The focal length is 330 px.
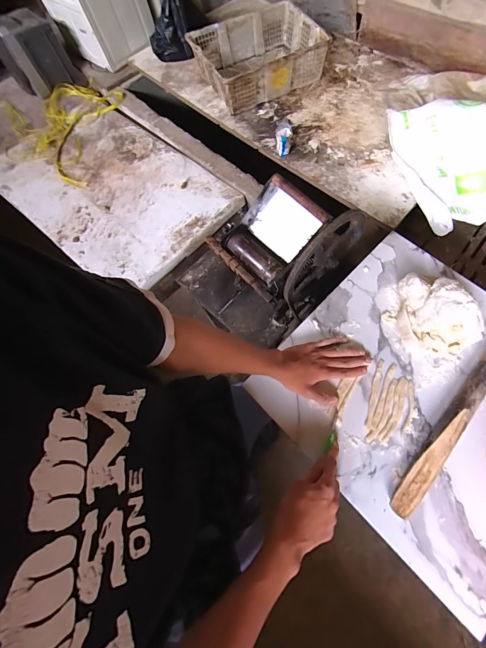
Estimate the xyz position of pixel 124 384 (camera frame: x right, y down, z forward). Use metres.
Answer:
(-0.105, 0.050, 0.330)

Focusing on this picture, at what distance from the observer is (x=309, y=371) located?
1.998 ft

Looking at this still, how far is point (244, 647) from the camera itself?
0.404 meters

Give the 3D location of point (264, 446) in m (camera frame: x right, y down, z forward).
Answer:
(0.106, 0.457, 1.370)

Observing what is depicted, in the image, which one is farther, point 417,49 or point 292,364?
point 417,49

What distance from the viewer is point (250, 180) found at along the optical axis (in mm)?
1077

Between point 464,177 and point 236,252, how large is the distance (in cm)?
76.4

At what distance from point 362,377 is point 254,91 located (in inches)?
42.82

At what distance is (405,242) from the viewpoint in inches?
27.09

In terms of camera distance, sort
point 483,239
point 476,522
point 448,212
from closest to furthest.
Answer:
point 476,522 → point 448,212 → point 483,239

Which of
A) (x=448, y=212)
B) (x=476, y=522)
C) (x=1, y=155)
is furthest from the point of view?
(x=1, y=155)

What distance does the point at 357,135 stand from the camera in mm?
1070

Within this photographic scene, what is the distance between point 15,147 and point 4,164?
0.077 meters

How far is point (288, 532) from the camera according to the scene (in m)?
0.477

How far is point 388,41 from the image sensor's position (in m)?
1.153

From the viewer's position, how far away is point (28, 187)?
3.980 feet

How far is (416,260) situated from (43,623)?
2.447 ft

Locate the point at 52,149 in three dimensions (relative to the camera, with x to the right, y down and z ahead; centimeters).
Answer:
(-68.8, -65.9, 120.1)

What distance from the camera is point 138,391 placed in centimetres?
34.5

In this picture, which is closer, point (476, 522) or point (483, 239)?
point (476, 522)

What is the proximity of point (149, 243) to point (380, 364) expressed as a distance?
799mm

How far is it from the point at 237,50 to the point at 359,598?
6.794 ft

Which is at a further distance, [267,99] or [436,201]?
[267,99]
